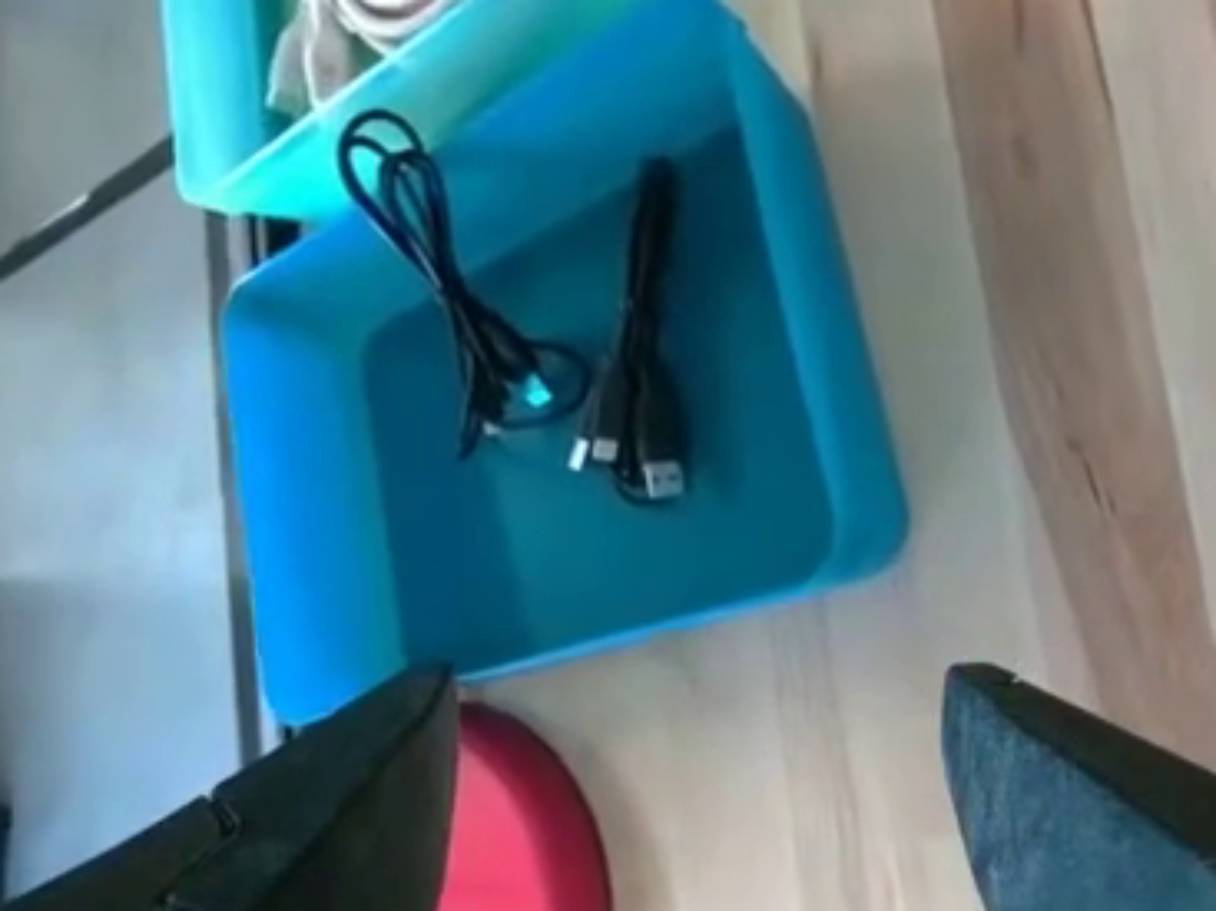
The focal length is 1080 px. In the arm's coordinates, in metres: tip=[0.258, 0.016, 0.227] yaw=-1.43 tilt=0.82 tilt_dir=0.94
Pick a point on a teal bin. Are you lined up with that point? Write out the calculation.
Teal bin: at (492, 24)
Spot straight below the gripper: (1168, 738)
Offset right in the image ≈ -0.181 m
Offset up in the image ≈ 0.252 m
Image right, in the arm's axes = (cos(yaw), sin(yaw)) = (cos(-1.43), sin(-1.43)) = (0.140, -0.990)
Image up, in the arm's axes = (-sin(yaw), cos(yaw)) = (0.990, 0.140)
Move = offset right × image right + offset up × image up = -0.181 × (0.140, -0.990) + 0.252 × (0.990, 0.140) = (0.224, 0.214) m
Target = tip + move = (0.258, 0.016) + (0.224, 0.214) = (0.482, 0.230) m
Distance to move = √(0.224² + 0.214²) = 0.310 m
Lined up (within 0.02 m)? 0.310 ≥ 0.02, so no
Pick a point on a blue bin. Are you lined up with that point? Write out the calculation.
Blue bin: at (478, 564)
Spot straight below the gripper: (1168, 738)
Offset right in the image ≈ -0.251 m
Offset up in the image ≈ 0.073 m
Image right, in the arm's axes = (cos(yaw), sin(yaw)) = (cos(-1.43), sin(-1.43)) = (0.140, -0.990)
Image up, in the arm's axes = (-sin(yaw), cos(yaw)) = (0.990, 0.140)
Move = offset right × image right + offset up × image up = -0.251 × (0.140, -0.990) + 0.073 × (0.990, 0.140) = (0.037, 0.259) m
Target = tip + move = (0.258, 0.016) + (0.037, 0.259) = (0.295, 0.275) m
Distance to move = √(0.037² + 0.259²) = 0.262 m
Lined up (within 0.02 m)? 0.262 ≥ 0.02, so no
